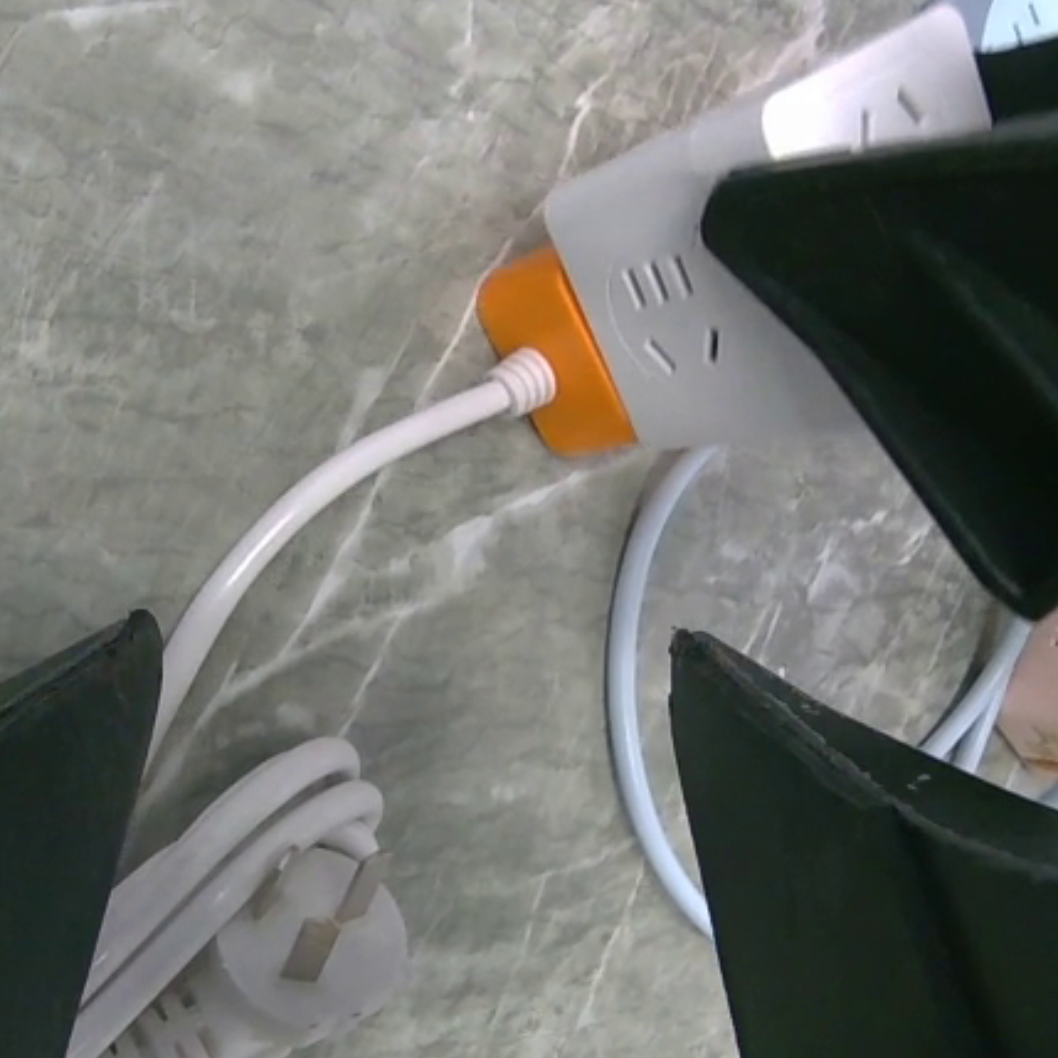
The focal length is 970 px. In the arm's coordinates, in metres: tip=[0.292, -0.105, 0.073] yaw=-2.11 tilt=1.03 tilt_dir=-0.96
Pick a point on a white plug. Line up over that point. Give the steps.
White plug: pixel (309, 933)
Spot straight below the gripper: (255, 620)
Gap right in the picture ≈ -0.004 m
Gap up in the picture ≈ -0.052 m
Picture right, in the arm's axes = (cos(yaw), sin(yaw)) = (cos(-2.11), sin(-2.11)) = (-0.513, -0.858)
Picture up, in the arm's axes = (-sin(yaw), cos(yaw)) = (0.858, -0.513)
Move = gap right · picture right + gap up · picture up = -0.004 · (-0.513, -0.858) + (-0.052) · (0.858, -0.513) = (-0.043, 0.030) m
Target = tip + move = (0.292, -0.105) + (-0.043, 0.030) = (0.249, -0.075) m
Distance to move = √((-0.043)² + 0.030²) = 0.052 m
Lined up before the move (within 0.02 m)? 0.052 ≥ 0.02, so no
